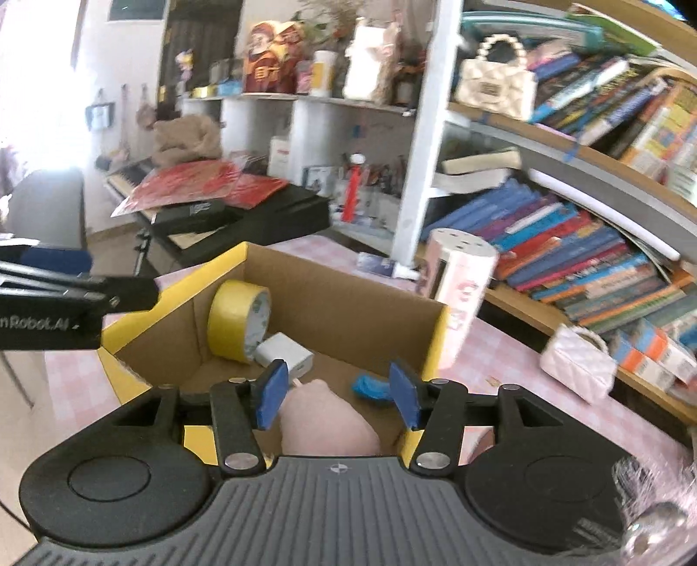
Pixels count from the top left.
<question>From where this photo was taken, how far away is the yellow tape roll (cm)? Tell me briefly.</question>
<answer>About 31.9 centimeters.</answer>
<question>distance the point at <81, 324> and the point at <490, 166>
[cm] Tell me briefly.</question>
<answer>Somewhere around 58.0 centimeters.</answer>
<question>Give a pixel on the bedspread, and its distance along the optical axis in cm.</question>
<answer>I'd need a view that shows the bedspread, and this one doesn't.</answer>
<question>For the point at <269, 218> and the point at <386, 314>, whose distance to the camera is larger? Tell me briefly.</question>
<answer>The point at <269, 218> is more distant.</answer>
